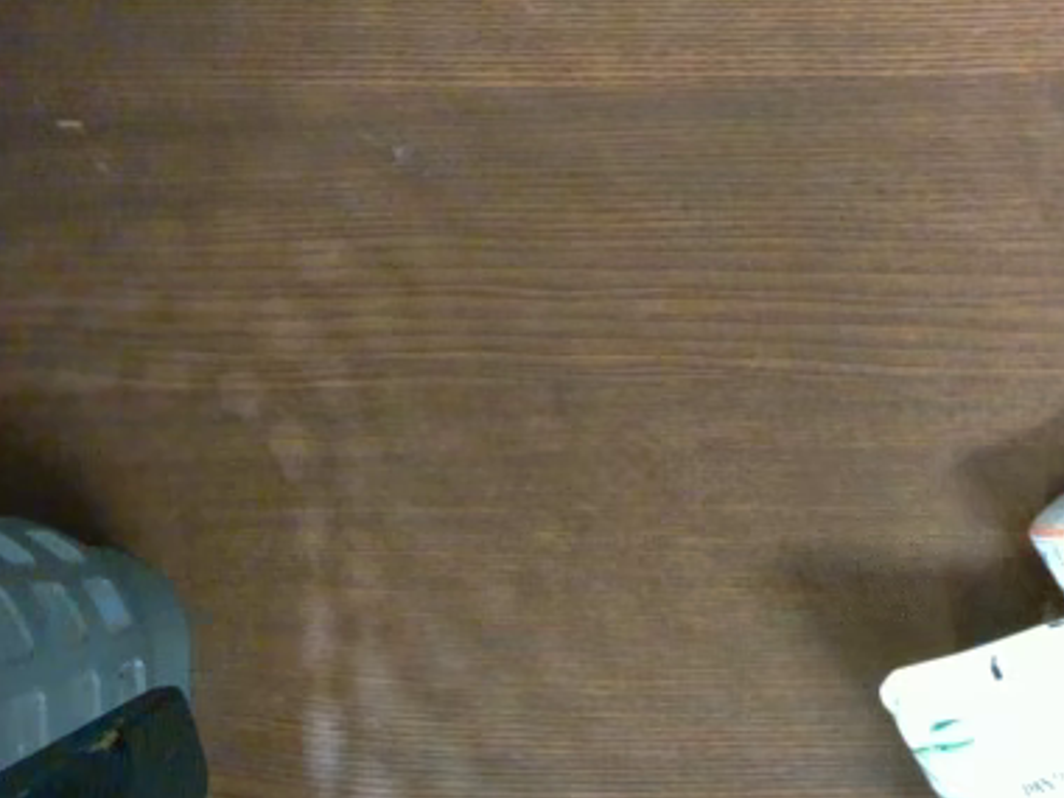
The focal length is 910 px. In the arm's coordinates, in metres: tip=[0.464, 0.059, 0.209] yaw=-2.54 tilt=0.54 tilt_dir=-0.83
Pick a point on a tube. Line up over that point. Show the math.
Tube: pixel (992, 707)
Where the gripper would land: (714, 564)
Error right in the picture: about 0.083 m
Error up in the picture: about -0.038 m
Picture right, in the arm's axes = (cos(yaw), sin(yaw)) = (cos(-2.54), sin(-2.54)) = (-0.824, -0.566)
Picture up, in the arm's axes = (-sin(yaw), cos(yaw)) = (0.566, -0.824)
Move = error right * picture right + error up * picture up = 0.083 * (-0.824, -0.566) + (-0.038) * (0.566, -0.824) = (-0.090, -0.016) m
Goal = tip + move = (0.464, 0.059) + (-0.090, -0.016) = (0.374, 0.043) m
Length of the move = sqrt((-0.090)^2 + (-0.016)^2) = 0.091 m
Lined up already (within 0.02 m)? 0.091 >= 0.02, so no
